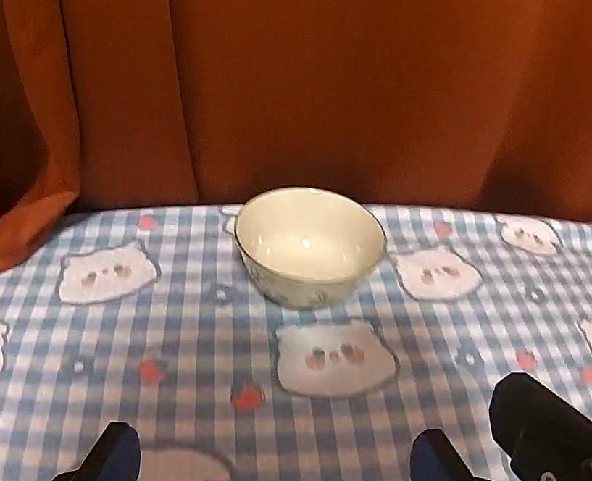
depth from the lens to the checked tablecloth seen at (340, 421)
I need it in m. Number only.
0.310
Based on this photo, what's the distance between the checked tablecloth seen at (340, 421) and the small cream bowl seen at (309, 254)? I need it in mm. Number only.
159
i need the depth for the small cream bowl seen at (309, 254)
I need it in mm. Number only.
411
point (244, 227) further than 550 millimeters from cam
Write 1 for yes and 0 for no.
0
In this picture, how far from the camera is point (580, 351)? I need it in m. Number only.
0.387
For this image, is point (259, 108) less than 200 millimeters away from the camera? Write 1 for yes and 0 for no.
0
